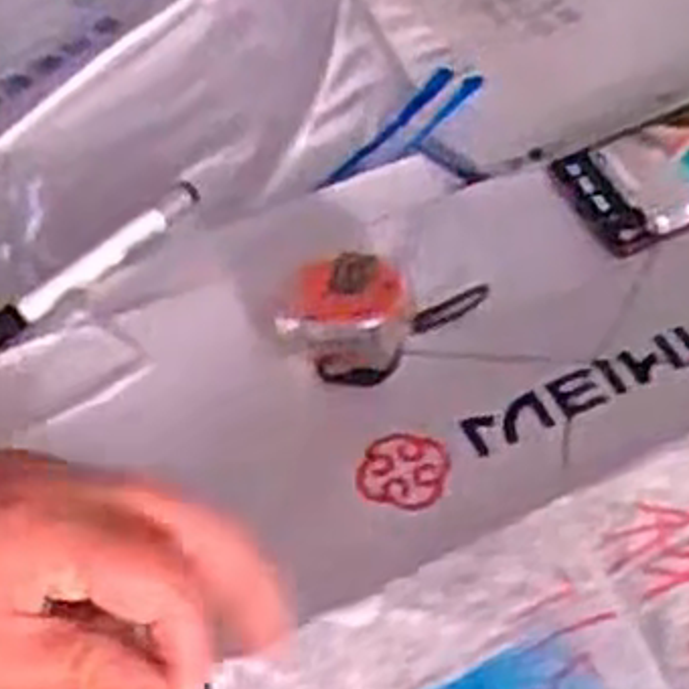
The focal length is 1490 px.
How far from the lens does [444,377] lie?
2.333 feet

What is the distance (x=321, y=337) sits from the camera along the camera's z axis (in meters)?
0.714

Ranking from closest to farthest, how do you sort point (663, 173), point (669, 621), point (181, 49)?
point (669, 621)
point (663, 173)
point (181, 49)

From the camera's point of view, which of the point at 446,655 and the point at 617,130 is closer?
the point at 446,655

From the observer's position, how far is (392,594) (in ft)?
1.922

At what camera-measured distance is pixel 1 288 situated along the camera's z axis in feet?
2.562

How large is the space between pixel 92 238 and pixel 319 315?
15.3 centimetres

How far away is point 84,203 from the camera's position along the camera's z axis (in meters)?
0.811

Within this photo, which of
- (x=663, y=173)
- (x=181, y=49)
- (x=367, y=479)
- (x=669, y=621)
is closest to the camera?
(x=669, y=621)

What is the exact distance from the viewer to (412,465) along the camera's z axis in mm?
677

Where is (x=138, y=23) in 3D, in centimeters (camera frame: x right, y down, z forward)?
(-12.0, -18.8, 90.4)

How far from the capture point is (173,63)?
0.867m

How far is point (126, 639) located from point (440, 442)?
0.876 feet

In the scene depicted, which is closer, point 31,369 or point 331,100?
point 31,369

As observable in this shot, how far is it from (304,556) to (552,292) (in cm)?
17.8

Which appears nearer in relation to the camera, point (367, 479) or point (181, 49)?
point (367, 479)

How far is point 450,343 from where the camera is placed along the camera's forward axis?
2.378ft

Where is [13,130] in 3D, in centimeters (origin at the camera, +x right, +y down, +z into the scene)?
(-18.1, -11.6, 84.3)

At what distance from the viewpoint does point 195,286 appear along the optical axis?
74.3cm

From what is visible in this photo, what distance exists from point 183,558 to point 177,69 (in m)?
0.481

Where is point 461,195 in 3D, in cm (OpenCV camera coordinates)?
(6.2, -7.8, 78.9)

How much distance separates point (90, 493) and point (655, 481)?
0.265m

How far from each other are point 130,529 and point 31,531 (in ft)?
0.092
